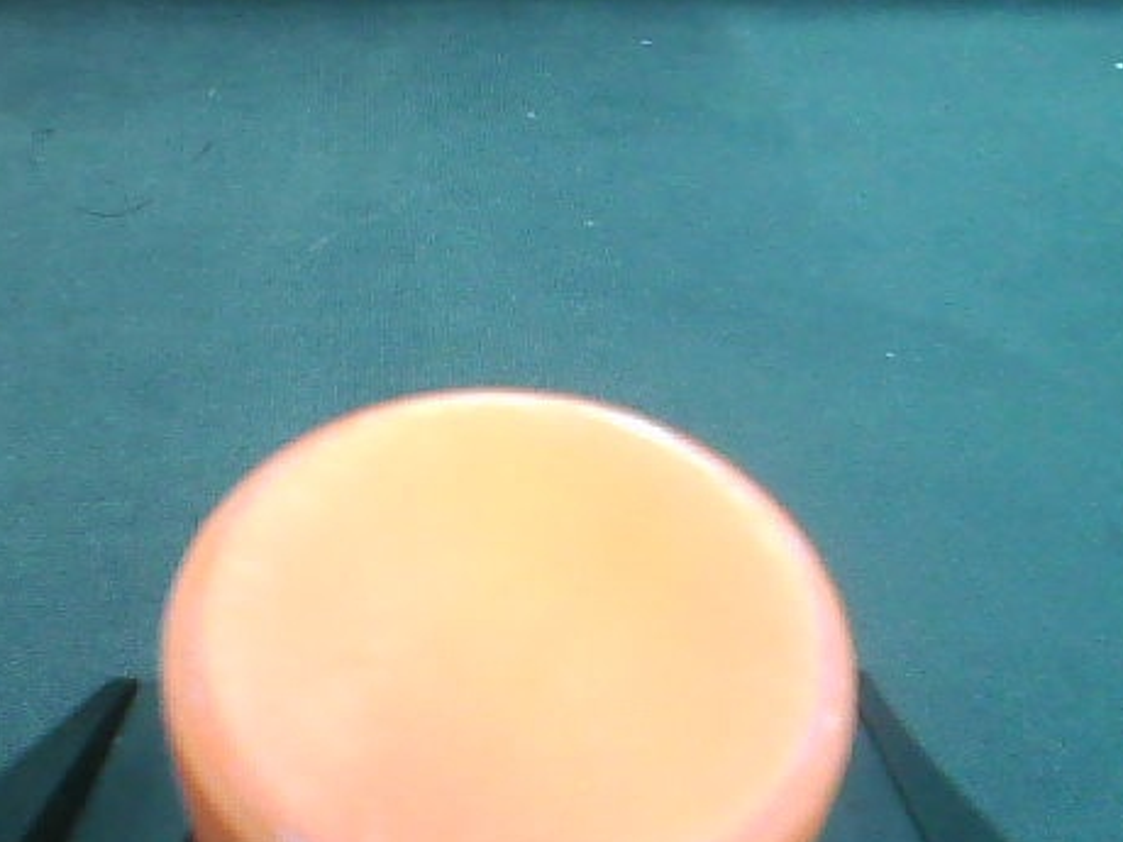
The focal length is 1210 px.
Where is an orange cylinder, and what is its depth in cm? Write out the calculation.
Location: (509, 611)
Edges: (167, 718), (855, 718)
Span in pixels = 855 - 167 = 688 px
Actual span ~ 4.5 cm
Distance = focal length * actual span / span in pixels = 1210 * 4.5 / 688 = 7.9 cm
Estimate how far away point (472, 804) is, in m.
0.074
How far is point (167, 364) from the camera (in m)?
0.569
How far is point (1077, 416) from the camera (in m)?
0.561
